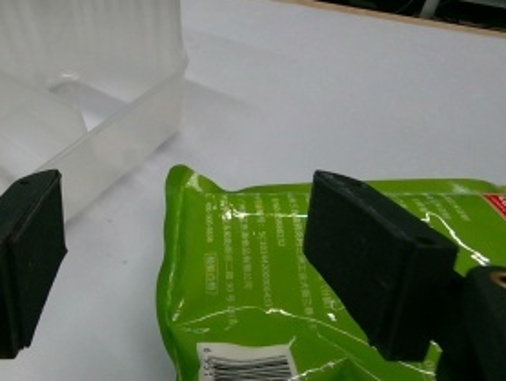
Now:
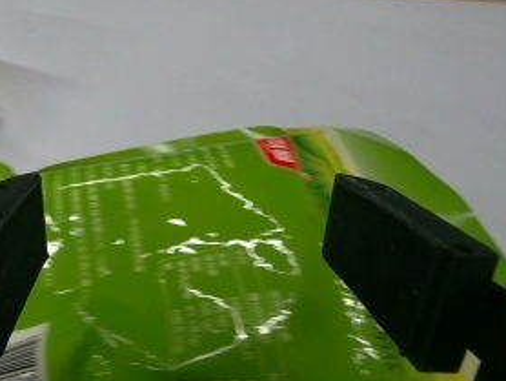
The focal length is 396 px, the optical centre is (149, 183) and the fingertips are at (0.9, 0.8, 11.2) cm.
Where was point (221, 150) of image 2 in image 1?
[447, 199]
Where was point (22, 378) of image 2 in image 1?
out of view
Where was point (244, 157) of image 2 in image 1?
[478, 212]
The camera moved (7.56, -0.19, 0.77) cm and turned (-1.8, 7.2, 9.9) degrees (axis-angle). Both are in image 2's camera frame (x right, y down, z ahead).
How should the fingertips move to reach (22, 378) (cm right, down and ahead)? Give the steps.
In image 1: out of view, so can't triangulate
Depth: about 12.1 cm
Right of the camera = (x - centre x) * depth / focal length = (22 - 149) * 12.1 / 396 = -3.9 cm
Down from the camera = (y - centre y) * depth / focal length = (378 - 183) * 12.1 / 396 = 6.0 cm
From the fingertips = (right, down, depth) - fingertips = (-3.9, 6.0, 12.1) - (0.9, 0.8, 11.2) = (-4.8, 5.2, 0.9) cm
Between the fingers? no
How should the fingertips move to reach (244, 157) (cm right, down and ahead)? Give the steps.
In image 1: (478, 212)
Lens distortion: small
Without the rotation = (478, 212) rotated by (1.8, -7.2, -9.9) degrees = (401, 150)
Disparity in x = 401 - 244 = 157 px
Pixels from centre = 401 - 149 = 252 px
Depth = (focal length * move right - pixels from centre * move ahead) / disparity = (396 * 7.56 - 252 * 0.77) / 157 = (2993.76 - 194.04) / 157 = 2799.72 / 157 = 17.8 cm
Right of the camera = (x - centre x) * depth / focal length = (244 - 149) * 17.8 / 396 = 4.3 cm
Down from the camera = (y - centre y) * depth / focal length = (157 - 183) * 17.8 / 396 = -1.2 cm
From the fingertips = (right, down, depth) - fingertips = (4.3, -1.2, 17.8) - (0.9, 0.8, 11.2) = (3.4, -2.0, 6.6) cm
Between the fingers? no
